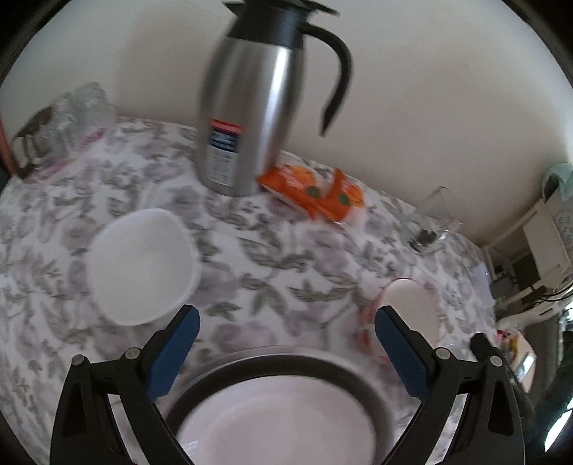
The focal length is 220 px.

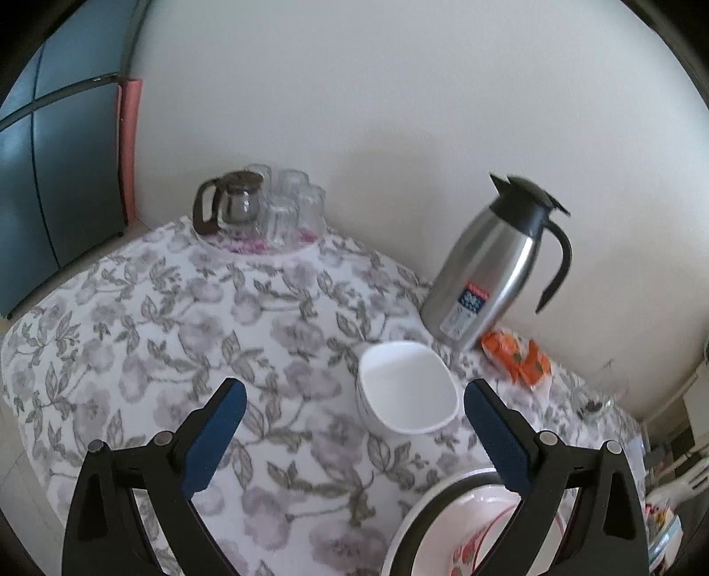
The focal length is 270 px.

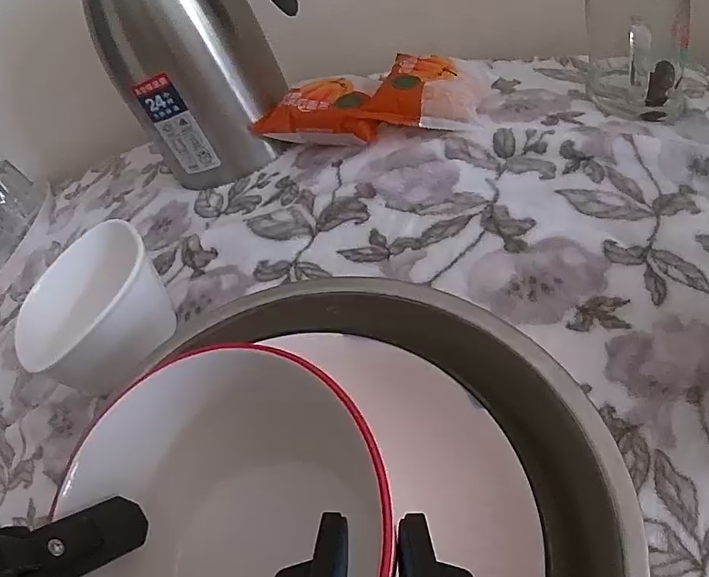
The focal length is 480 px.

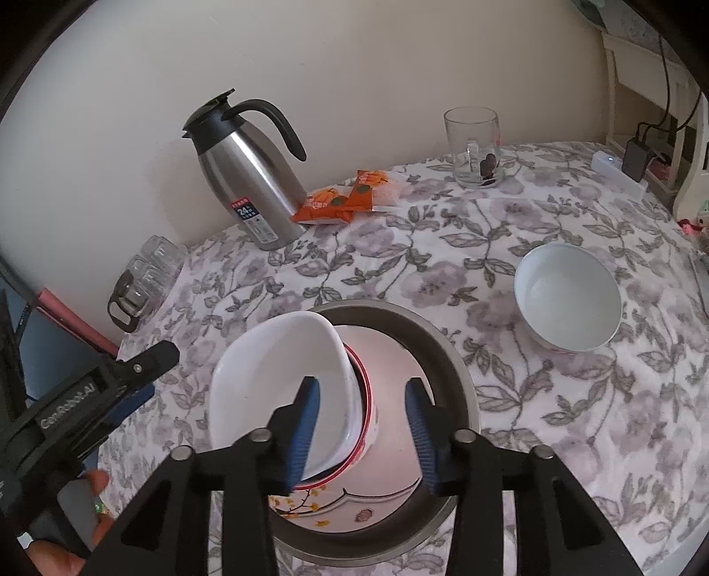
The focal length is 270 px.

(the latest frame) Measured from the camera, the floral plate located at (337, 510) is 17.5 cm away.
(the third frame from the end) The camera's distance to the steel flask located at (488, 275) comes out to 33.4 cm.
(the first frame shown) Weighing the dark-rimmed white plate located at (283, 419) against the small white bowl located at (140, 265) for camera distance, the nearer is the dark-rimmed white plate.
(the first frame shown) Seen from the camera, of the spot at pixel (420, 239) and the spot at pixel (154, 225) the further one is the spot at pixel (420, 239).
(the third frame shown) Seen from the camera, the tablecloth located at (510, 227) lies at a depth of 26.8 cm.
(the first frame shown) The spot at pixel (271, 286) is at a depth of 25.7 cm.
